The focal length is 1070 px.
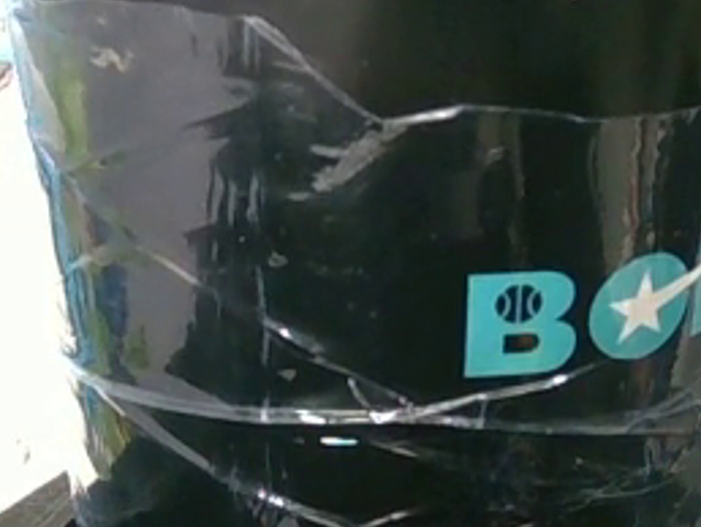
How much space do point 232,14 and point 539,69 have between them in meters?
0.02

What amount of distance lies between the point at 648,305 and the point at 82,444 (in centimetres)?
5.0

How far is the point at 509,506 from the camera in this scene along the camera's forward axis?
79 millimetres

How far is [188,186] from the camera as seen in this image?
2.90 inches

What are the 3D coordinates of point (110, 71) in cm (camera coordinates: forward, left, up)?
(7.4, 1.6, 1.3)

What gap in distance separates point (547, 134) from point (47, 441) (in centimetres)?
31.1

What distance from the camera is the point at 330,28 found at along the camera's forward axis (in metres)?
0.07

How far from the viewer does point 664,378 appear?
80 mm

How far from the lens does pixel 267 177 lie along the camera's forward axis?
0.07 meters

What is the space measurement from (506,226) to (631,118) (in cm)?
1.1

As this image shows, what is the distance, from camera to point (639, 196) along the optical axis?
0.07 m

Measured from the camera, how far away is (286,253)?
7.2 cm

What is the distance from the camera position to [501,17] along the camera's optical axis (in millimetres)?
65

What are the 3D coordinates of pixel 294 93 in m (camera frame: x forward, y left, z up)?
(0.068, 0.003, 0.011)

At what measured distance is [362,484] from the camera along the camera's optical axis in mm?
77

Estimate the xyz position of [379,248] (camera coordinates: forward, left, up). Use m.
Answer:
(0.071, -0.002, 0.001)

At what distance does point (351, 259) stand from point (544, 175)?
0.01 meters
